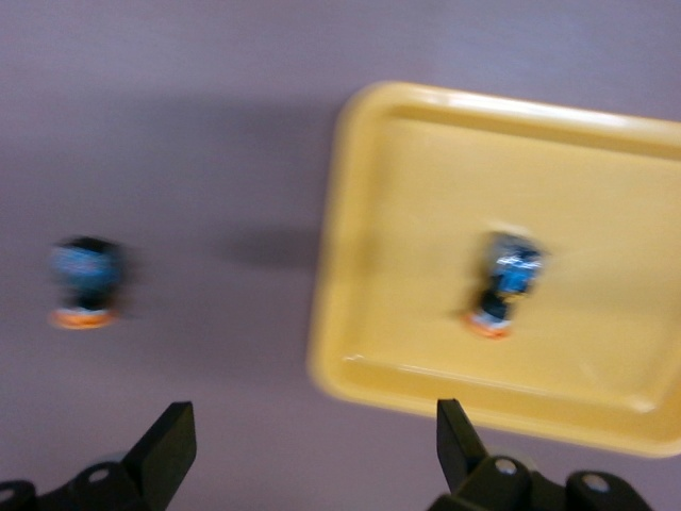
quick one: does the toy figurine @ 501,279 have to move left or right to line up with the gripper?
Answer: Left.
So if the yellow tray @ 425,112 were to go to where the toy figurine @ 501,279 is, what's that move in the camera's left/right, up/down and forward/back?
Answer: Right 0.064 metres, down 0.119 metres, forward 0.027 metres.
